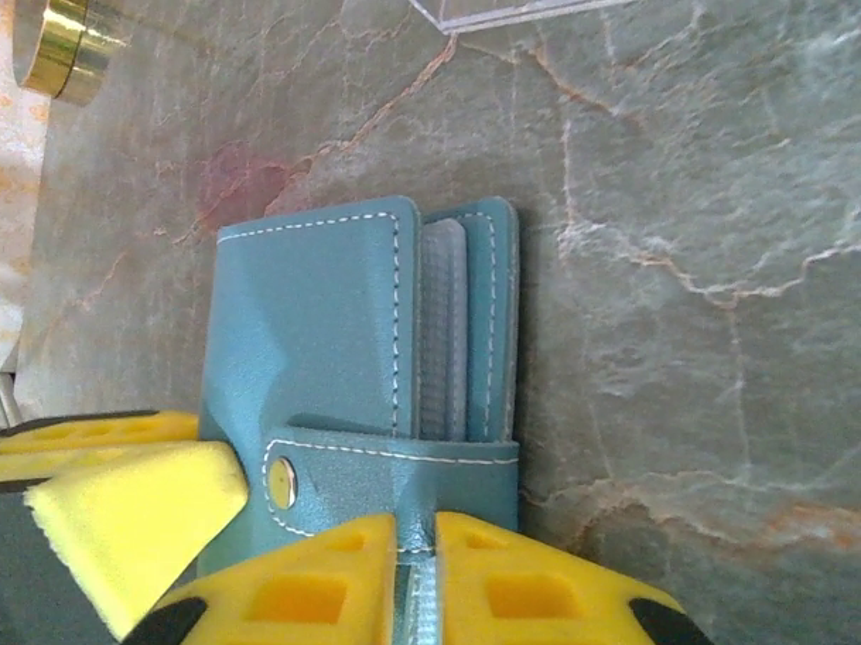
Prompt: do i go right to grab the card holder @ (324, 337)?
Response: Nope

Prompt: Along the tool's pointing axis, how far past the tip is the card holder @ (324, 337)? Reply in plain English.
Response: The axial distance from the jaws to the card holder @ (324, 337) is 24 millimeters.

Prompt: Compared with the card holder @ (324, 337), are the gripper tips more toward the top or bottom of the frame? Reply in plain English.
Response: The gripper tips are nearer the bottom of the frame than the card holder @ (324, 337).

